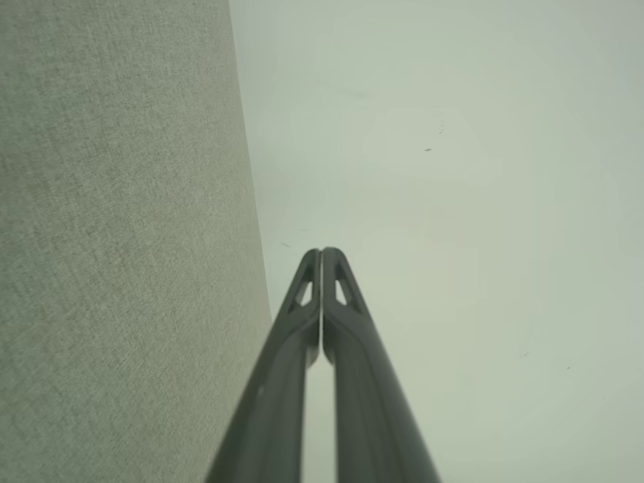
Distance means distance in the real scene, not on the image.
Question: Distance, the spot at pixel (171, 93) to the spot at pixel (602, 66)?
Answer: The distance is about 507 mm.

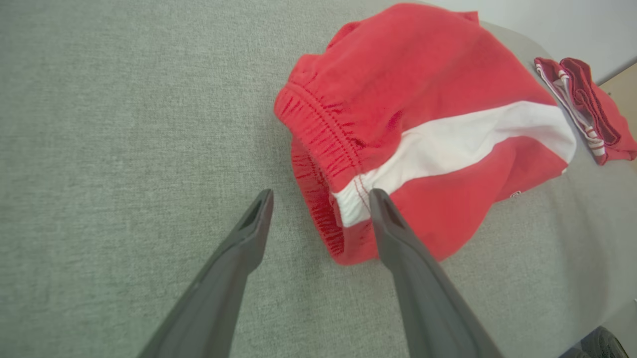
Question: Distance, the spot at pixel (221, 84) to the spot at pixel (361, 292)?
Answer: The distance is about 166 mm.

